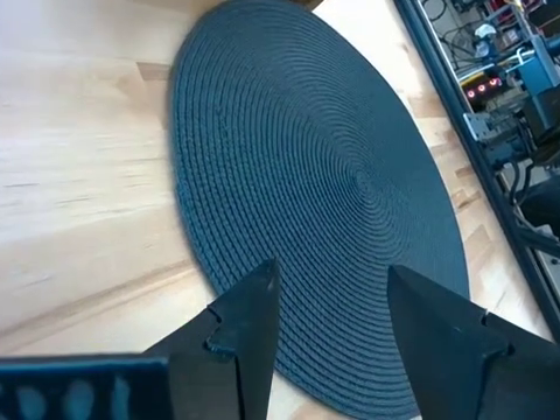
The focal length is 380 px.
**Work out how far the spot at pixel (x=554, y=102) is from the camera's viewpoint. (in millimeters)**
About 502 mm.

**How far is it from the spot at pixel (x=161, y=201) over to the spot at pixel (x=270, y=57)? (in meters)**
0.175 m

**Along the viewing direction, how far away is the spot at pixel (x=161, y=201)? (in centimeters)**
About 20.1 cm from the camera.

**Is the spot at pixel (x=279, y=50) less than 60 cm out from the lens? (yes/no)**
Yes

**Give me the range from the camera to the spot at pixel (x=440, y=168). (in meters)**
Estimated at 0.500 m.

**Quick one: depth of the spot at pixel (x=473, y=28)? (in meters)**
The spot at pixel (x=473, y=28) sits about 4.520 m away.

